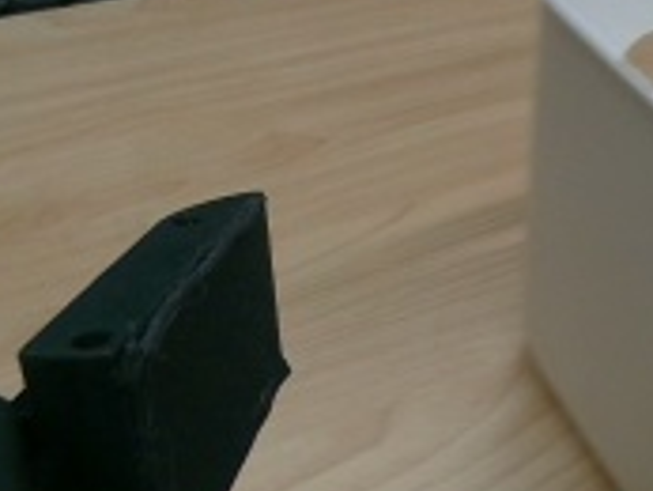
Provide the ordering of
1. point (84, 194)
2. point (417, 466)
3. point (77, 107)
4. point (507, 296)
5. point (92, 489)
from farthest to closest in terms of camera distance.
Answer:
1. point (77, 107)
2. point (84, 194)
3. point (507, 296)
4. point (417, 466)
5. point (92, 489)

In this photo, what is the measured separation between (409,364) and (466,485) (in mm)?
54

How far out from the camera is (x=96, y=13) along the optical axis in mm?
513

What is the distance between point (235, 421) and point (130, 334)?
0.022 m

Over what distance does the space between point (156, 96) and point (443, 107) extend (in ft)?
0.474

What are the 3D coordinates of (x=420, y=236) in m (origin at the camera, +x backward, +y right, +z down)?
(-0.355, 0.041, -0.004)

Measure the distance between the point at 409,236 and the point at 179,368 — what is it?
11.01 inches

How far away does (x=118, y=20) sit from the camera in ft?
1.657

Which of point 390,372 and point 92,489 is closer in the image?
point 92,489

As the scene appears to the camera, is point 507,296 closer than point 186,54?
Yes

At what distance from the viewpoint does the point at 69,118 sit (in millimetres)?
436

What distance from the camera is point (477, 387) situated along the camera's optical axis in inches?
11.56

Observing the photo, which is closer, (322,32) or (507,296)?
(507,296)

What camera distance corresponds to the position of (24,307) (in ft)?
1.130

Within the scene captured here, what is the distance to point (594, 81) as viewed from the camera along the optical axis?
0.640 feet

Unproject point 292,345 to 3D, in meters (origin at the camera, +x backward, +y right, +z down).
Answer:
(-0.316, -0.011, 0.038)

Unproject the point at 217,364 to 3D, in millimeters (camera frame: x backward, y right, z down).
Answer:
(-88, -11, 12)

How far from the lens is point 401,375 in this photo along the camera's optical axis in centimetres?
30.1

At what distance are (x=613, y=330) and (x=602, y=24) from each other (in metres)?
0.089

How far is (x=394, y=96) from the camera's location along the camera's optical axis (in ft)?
1.427

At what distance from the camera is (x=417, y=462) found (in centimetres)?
27.5

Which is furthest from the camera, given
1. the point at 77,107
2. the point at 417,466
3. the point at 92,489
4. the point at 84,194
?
the point at 77,107

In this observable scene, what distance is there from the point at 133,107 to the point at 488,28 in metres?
0.204
